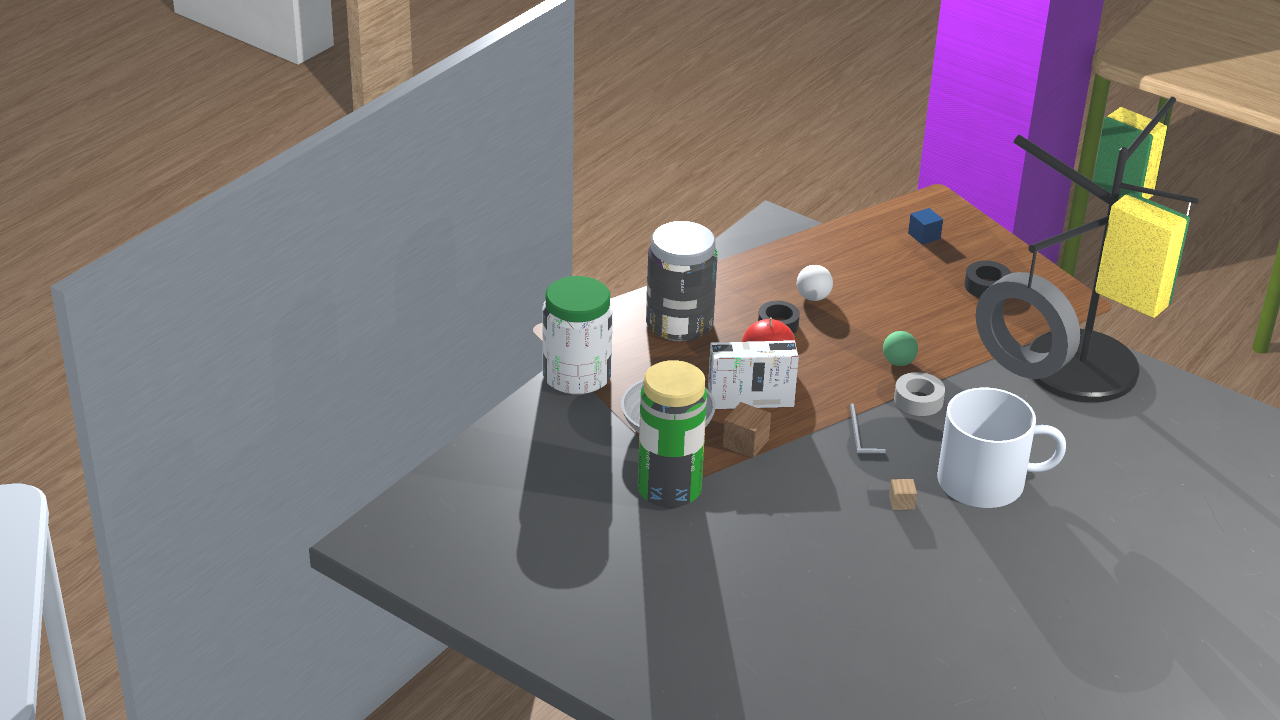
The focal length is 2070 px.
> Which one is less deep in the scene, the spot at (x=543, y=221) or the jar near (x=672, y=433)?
the jar near (x=672, y=433)
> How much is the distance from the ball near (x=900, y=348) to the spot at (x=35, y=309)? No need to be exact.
approx 6 feet
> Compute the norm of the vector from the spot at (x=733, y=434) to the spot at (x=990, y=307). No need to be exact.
Around 1 foot.
